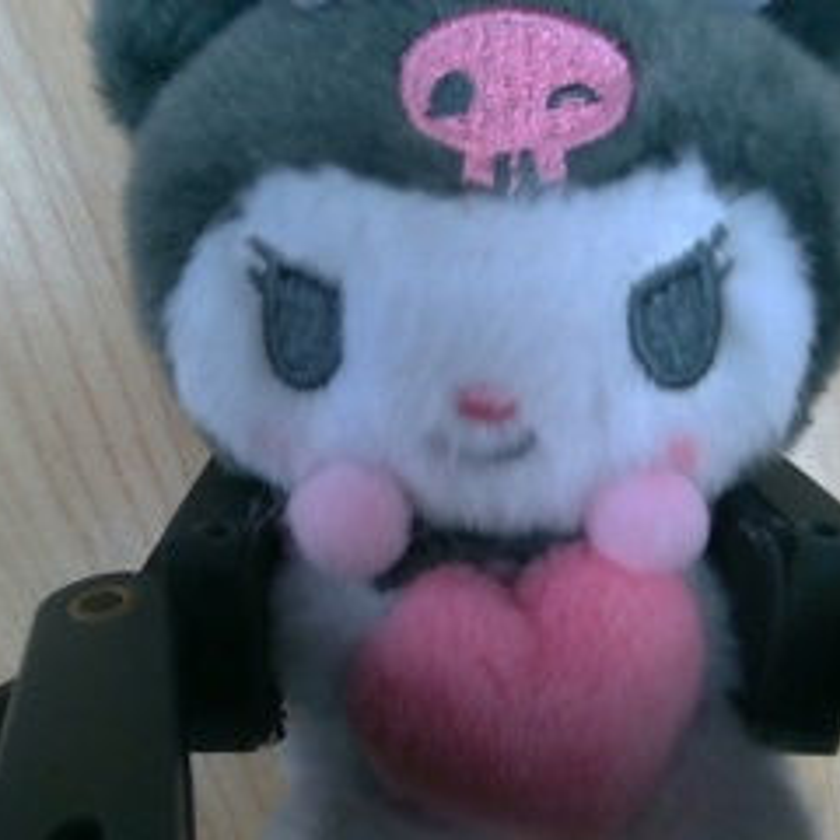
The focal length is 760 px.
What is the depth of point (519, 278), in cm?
6.7
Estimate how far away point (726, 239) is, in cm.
6.8
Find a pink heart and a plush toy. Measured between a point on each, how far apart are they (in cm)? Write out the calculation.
Pink heart: at (526, 691), depth ≈ 6.8 cm
Plush toy: at (488, 369), depth ≈ 6.9 cm
Gap across the image ≈ 2.9 cm
Depth gap = 6.9 - 6.8 = 0.1 cm
Straight-line distance = √(gap across the image² + depth gap²) = √(2.9² + 0.1²) = 2.9 cm
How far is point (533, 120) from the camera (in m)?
0.065
